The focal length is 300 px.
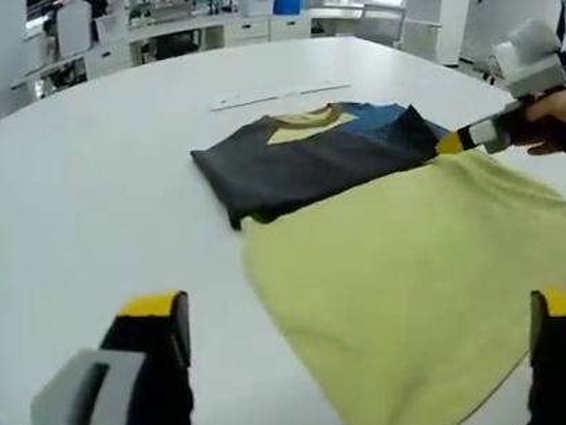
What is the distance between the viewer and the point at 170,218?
29.3 cm

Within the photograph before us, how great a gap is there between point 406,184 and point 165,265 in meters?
0.27

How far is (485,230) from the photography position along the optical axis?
243 mm

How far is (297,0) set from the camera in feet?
7.11

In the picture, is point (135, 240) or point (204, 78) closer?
point (135, 240)

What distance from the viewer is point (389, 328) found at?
18.9 centimetres

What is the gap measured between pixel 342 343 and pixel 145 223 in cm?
22.2

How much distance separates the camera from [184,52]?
276.1 cm

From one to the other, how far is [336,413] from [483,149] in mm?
401

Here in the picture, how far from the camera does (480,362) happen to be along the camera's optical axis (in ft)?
0.50

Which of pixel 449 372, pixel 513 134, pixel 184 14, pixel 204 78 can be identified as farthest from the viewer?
pixel 184 14

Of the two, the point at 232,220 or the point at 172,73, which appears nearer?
the point at 232,220

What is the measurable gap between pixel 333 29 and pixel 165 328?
3519 mm

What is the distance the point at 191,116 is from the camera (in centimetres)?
48.6

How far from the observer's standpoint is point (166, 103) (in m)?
0.54

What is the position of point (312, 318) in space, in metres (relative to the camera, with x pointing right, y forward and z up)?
(0.018, 0.203, -0.077)

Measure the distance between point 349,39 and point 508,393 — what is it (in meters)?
1.25

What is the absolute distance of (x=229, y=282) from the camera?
0.23 meters

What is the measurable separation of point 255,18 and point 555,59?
240.2 centimetres

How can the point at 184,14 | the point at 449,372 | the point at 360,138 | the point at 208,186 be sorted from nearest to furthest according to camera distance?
the point at 449,372 → the point at 208,186 → the point at 360,138 → the point at 184,14

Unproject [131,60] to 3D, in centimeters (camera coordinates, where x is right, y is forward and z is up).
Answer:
(-127.6, 187.9, 109.4)

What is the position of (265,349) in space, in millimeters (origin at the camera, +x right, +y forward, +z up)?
(-17, 189, -94)

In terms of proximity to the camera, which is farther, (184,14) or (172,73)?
(184,14)
